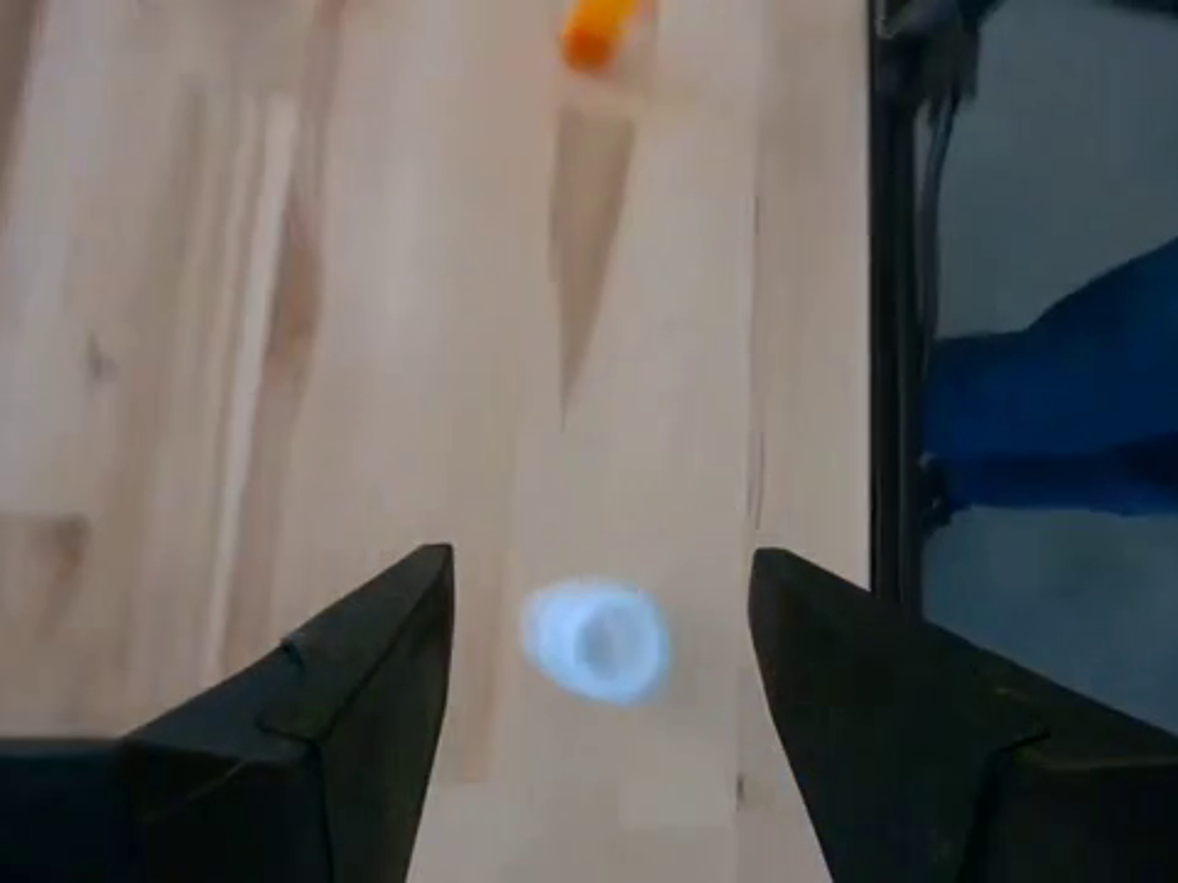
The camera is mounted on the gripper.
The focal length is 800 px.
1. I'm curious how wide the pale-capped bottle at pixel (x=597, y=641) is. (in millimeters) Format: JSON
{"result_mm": 53}
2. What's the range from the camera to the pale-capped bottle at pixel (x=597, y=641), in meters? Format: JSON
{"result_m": 0.28}
